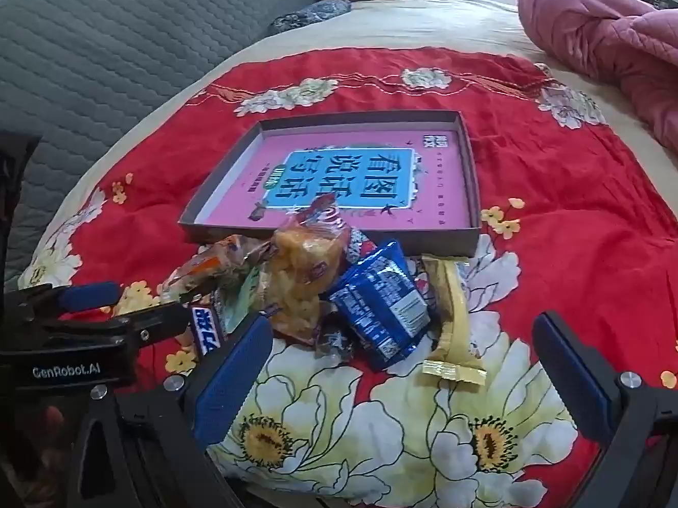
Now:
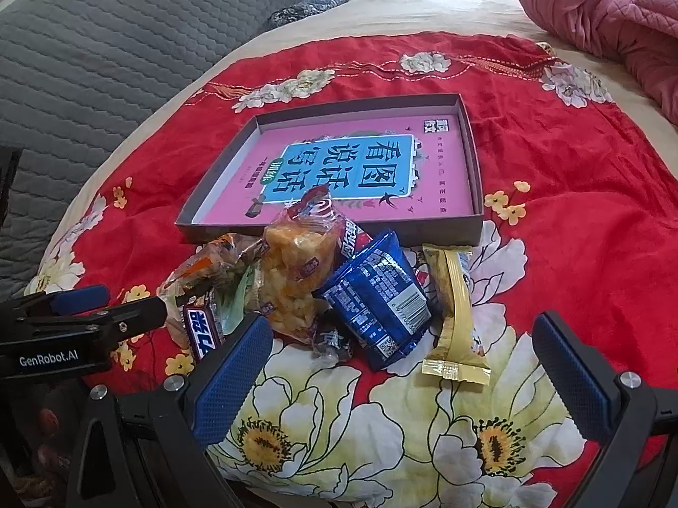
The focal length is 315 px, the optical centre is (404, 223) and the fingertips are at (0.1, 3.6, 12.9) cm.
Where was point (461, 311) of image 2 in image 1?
[459, 316]
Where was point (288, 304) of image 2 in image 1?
[295, 305]
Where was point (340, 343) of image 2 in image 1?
[344, 344]
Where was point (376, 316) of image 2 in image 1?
[379, 319]
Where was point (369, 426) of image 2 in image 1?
[370, 423]
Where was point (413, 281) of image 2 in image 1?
[414, 287]
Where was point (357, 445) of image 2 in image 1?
[358, 442]
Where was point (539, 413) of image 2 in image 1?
[530, 413]
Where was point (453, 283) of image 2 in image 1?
[452, 290]
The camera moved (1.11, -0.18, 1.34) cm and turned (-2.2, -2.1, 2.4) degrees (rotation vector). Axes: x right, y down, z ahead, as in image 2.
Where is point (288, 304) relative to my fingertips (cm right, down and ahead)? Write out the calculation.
In image 1: (295, 305)
Lens distortion: small
Without the rotation = (295, 305) rotated by (2.2, 2.1, -2.4) degrees = (312, 295)
Parallax in x = 312 - 288 = 24 px
Pixels from centre = 312 - 404 = -92 px
Depth = (focal length × move right - pixels from centre × move ahead) / parallax = (315 × 1.11 - (-92) × 1.34) / 24 = (349.65 - (-123.28)) / 24 = 472.93 / 24 = 19.7 cm
Right of the camera ≈ -7.8 cm
Down from the camera ≈ 5.4 cm
From the fingertips = (right, down, depth) - fingertips = (-7.8, 5.4, 19.7) - (0.1, 3.6, 12.9) = (-7.9, 1.8, 6.8) cm
Would the fingertips close on that exact spot? no
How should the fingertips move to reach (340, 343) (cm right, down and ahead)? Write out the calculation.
In image 1: (344, 344)
Lens distortion: small
Without the rotation = (344, 344) rotated by (2.2, 2.1, -2.4) degrees = (361, 332)
Parallax in x = 361 - 340 = 21 px
Pixels from centre = 361 - 404 = -43 px
Depth = (focal length × move right - pixels from centre × move ahead) / parallax = (315 × 1.11 - (-43) × 1.34) / 21 = (349.65 - (-57.62)) / 21 = 407.27 / 21 = 19.4 cm
Right of the camera ≈ -4.2 cm
Down from the camera ≈ 8.0 cm
From the fingertips = (right, down, depth) - fingertips = (-4.2, 8.0, 19.4) - (0.1, 3.6, 12.9) = (-4.3, 4.4, 6.5) cm
Would the fingertips close on that exact spot? no
